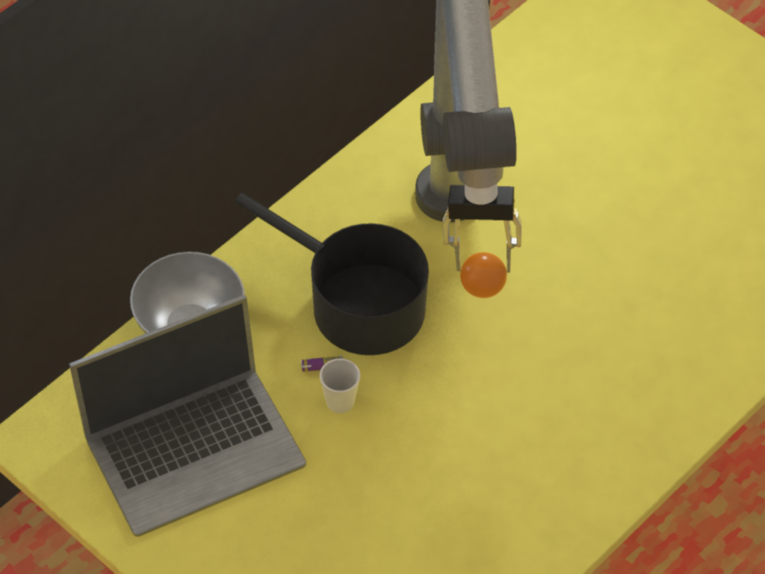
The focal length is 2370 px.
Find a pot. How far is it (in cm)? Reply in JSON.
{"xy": [361, 282], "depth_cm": 414.1}
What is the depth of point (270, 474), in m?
3.898
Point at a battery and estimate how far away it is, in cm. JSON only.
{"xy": [316, 363], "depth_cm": 402.0}
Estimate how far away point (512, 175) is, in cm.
429.2
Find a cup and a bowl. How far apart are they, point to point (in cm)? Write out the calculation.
Cup: pixel (340, 384), depth ≈ 399.8 cm
Bowl: pixel (181, 288), depth ≈ 411.4 cm
Difference across the image ≈ 32.0 cm
Depth difference = 411.4 - 399.8 = 11.6 cm
Distance = √(difference across the image² + depth difference²) = √(32.0² + 11.6²) = 34.0 cm
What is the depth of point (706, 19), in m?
4.522
